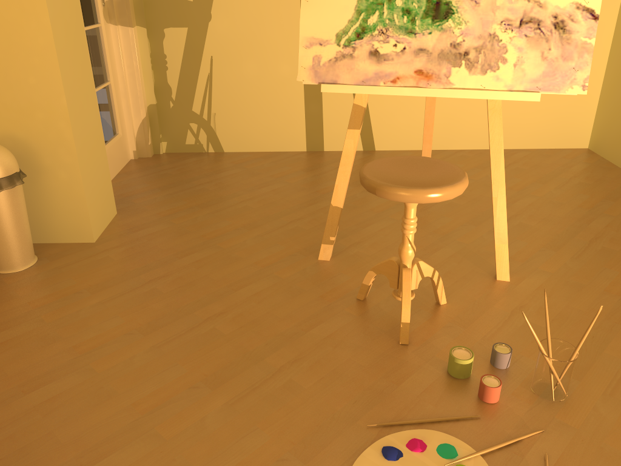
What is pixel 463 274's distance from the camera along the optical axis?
7.31ft

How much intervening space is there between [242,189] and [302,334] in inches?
57.0

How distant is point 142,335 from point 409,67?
137cm

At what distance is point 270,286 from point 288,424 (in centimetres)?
74

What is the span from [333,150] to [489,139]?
1.82 m

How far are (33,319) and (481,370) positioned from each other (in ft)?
5.15

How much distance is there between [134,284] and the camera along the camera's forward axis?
7.11 feet

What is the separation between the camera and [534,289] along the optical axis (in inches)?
83.5

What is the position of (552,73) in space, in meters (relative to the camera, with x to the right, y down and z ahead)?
(0.85, -0.56, 1.90)

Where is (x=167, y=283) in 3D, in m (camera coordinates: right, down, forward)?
(-0.58, 0.20, 2.18)

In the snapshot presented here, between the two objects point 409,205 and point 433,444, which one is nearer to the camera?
point 433,444

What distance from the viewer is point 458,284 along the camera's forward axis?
2.16 metres

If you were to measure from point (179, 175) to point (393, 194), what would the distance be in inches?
80.6

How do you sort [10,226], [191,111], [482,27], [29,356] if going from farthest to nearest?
[191,111]
[10,226]
[482,27]
[29,356]

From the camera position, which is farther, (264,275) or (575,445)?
(264,275)

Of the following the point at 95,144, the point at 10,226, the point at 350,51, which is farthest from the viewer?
the point at 95,144

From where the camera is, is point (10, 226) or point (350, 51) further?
point (10, 226)

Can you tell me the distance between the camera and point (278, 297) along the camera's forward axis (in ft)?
6.83

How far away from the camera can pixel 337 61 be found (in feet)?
6.78

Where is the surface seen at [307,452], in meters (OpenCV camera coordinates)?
(-0.01, 0.57, 1.40)

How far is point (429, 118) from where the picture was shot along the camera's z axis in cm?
278

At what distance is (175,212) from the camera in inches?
111

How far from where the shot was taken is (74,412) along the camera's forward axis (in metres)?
1.54
